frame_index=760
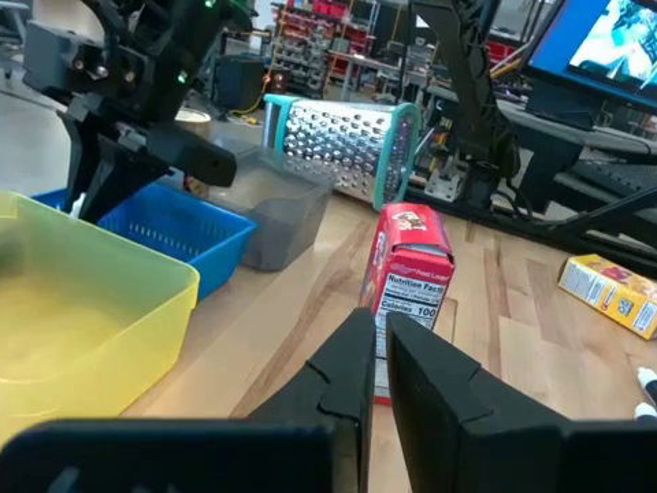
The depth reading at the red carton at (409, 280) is 274 millimeters.
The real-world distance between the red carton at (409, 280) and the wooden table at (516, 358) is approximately 233 millimeters.
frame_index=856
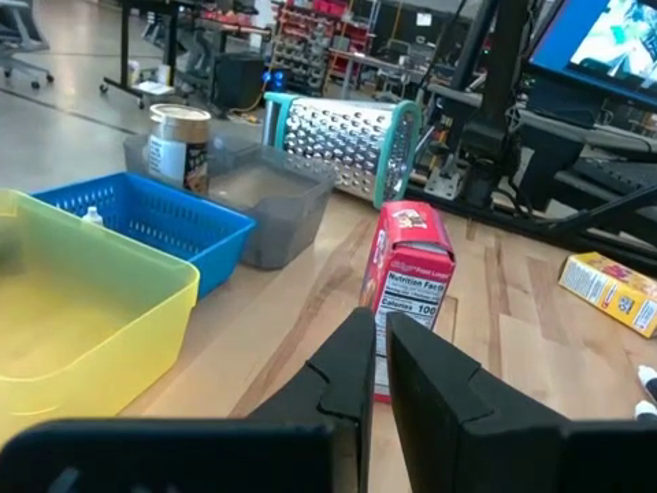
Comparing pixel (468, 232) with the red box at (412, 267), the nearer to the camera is the red box at (412, 267).
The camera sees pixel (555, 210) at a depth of 985 millimeters.
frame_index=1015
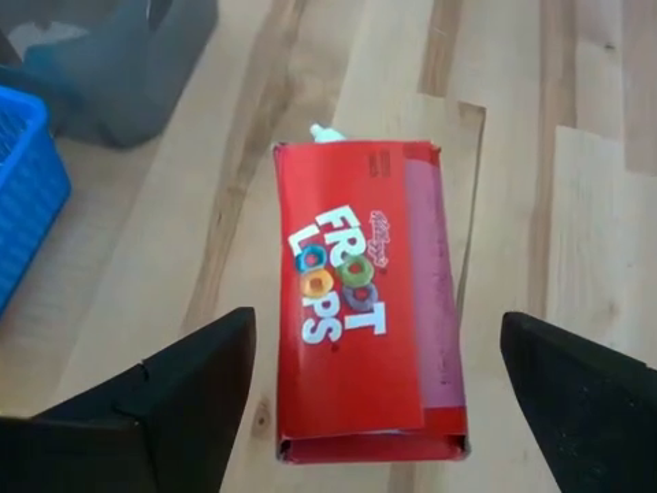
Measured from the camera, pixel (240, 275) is 221 millimeters away.
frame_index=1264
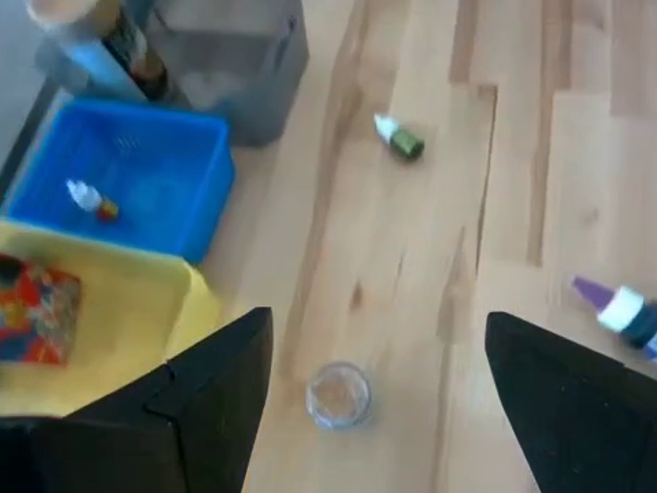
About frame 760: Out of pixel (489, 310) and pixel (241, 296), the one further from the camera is pixel (489, 310).
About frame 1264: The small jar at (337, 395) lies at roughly 256 millimeters from the camera.
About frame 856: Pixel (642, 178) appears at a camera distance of 950 millimeters.
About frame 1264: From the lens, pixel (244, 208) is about 372 millimeters away.
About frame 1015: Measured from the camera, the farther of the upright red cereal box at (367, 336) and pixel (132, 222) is pixel (132, 222).
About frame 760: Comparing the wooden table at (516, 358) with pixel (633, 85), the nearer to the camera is the wooden table at (516, 358).
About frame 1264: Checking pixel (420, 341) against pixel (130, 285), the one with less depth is pixel (420, 341).
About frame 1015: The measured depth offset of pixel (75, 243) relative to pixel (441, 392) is 134 millimeters.
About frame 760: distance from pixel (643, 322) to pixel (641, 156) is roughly 863 millimeters
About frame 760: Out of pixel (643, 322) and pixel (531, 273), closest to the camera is pixel (643, 322).
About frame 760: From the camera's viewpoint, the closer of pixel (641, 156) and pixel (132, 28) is pixel (132, 28).
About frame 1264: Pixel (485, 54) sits 383 millimeters from the camera.
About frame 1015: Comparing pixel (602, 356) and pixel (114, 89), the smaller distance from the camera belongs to pixel (602, 356).
